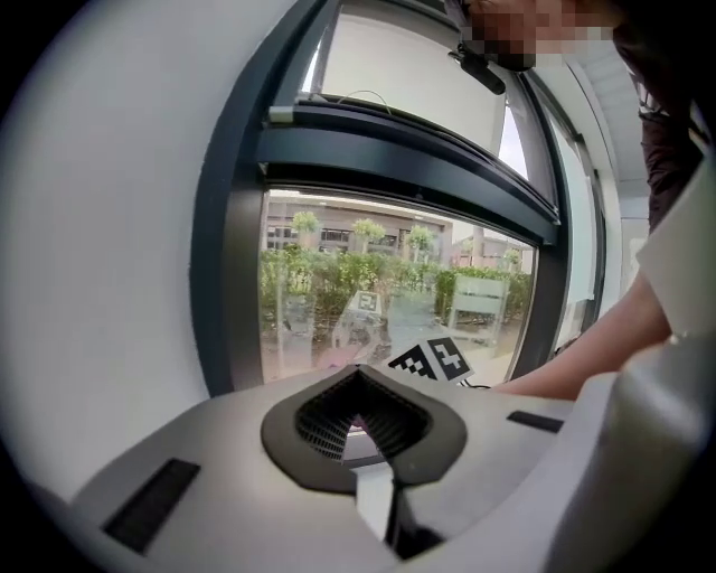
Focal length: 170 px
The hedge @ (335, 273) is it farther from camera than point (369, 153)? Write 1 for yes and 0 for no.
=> 1
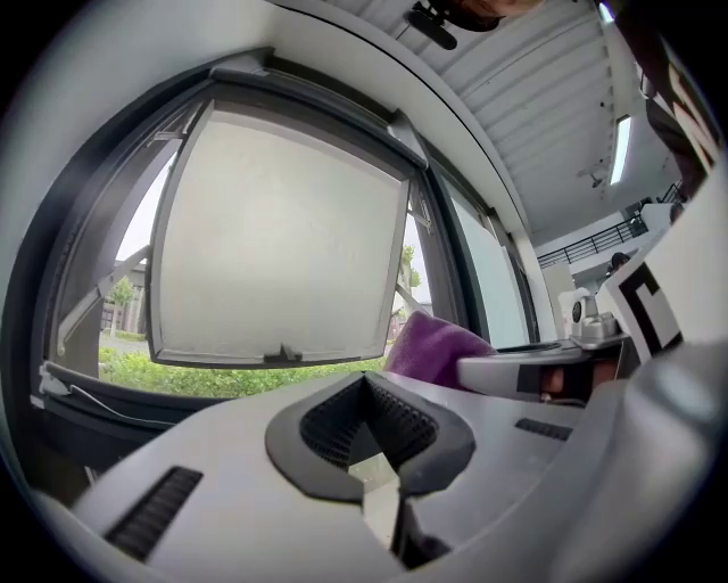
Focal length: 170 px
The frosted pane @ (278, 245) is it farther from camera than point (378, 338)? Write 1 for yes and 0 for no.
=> 0
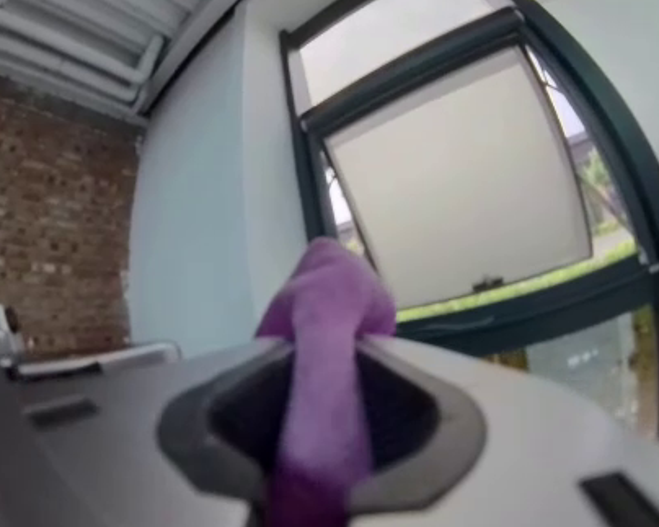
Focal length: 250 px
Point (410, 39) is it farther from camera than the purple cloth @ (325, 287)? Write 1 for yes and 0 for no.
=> 1
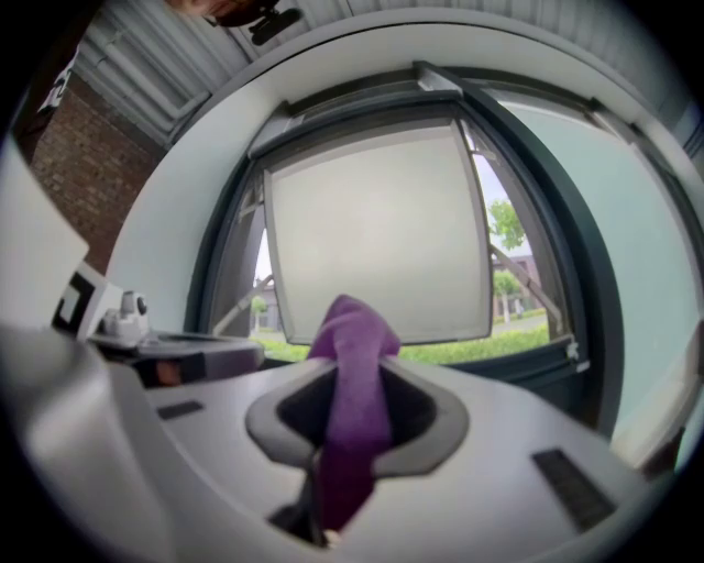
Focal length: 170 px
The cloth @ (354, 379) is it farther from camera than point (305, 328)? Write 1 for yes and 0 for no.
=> 0
